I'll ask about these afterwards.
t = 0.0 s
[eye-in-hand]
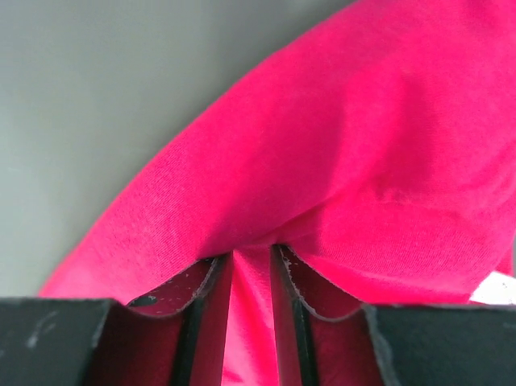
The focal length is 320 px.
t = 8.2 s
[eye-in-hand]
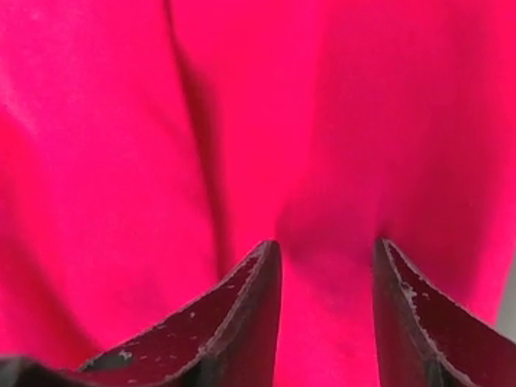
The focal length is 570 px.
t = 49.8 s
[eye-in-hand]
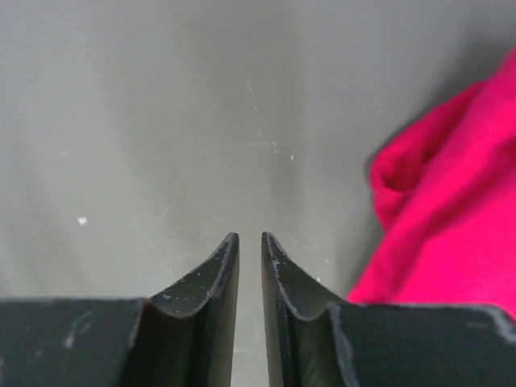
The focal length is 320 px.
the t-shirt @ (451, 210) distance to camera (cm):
12.8
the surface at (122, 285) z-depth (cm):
24.5
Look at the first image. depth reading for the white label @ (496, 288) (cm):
14.7
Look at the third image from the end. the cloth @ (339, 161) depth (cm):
11.6
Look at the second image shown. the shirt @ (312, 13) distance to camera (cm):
12.3
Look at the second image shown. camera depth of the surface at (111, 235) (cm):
16.1
